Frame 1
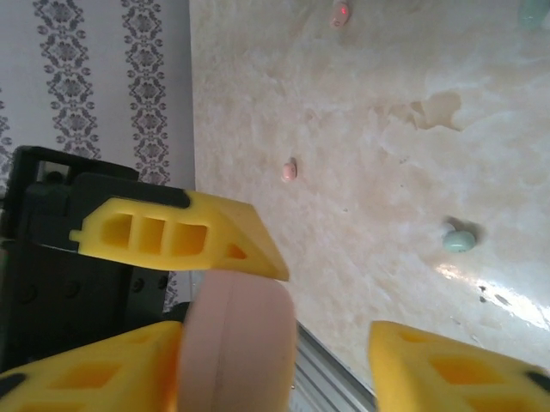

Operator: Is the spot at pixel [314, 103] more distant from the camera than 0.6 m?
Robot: No
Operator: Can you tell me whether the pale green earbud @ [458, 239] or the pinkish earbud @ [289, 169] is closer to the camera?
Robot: pale green earbud
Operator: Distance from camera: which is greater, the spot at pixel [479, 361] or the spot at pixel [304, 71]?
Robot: spot at pixel [304, 71]
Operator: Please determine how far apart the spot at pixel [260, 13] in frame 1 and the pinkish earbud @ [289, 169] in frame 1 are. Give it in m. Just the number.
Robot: 0.200
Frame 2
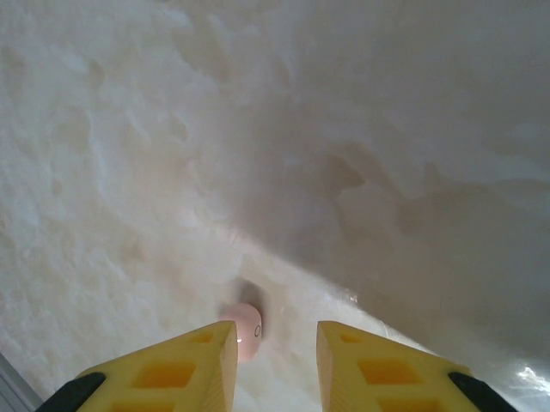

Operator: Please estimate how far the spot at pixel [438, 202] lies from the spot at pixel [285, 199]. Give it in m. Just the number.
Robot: 0.045
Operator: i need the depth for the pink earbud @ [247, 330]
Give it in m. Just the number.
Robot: 0.118
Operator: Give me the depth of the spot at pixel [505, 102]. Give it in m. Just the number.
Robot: 0.073
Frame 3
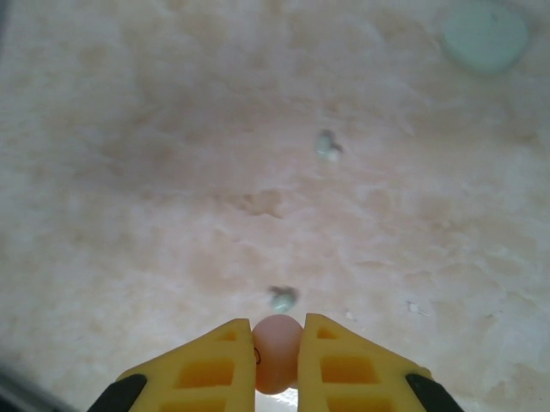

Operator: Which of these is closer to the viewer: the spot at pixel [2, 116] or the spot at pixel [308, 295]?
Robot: spot at pixel [308, 295]
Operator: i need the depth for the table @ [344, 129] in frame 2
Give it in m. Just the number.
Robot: 0.094
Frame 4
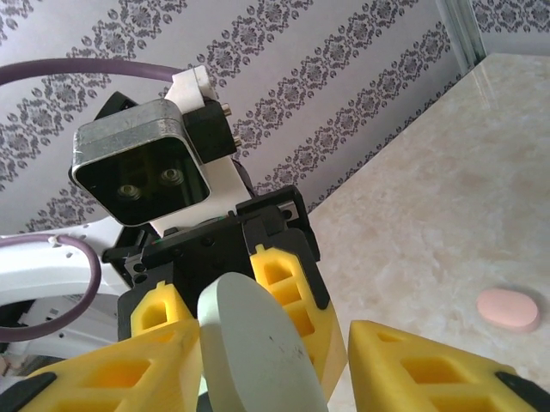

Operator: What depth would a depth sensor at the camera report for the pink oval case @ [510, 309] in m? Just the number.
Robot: 0.367
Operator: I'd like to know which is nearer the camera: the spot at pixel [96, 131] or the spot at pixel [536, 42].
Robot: spot at pixel [96, 131]
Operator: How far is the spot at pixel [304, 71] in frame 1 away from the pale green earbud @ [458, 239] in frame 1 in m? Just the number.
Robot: 0.234
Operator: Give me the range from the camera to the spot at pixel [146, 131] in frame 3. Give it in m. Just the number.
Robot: 0.397
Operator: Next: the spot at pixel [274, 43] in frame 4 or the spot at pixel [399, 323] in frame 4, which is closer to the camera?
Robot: spot at pixel [399, 323] in frame 4
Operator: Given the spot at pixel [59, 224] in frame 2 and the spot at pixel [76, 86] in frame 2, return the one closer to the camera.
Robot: spot at pixel [76, 86] in frame 2
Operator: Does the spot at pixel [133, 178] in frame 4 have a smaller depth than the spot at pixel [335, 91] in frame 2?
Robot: No
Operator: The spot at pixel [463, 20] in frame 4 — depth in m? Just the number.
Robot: 0.689
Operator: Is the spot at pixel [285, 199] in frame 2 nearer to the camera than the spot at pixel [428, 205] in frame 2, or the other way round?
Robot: spot at pixel [428, 205] in frame 2
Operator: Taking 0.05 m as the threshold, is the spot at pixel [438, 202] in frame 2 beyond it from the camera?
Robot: Yes
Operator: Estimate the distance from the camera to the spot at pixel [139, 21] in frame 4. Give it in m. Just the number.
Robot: 0.548
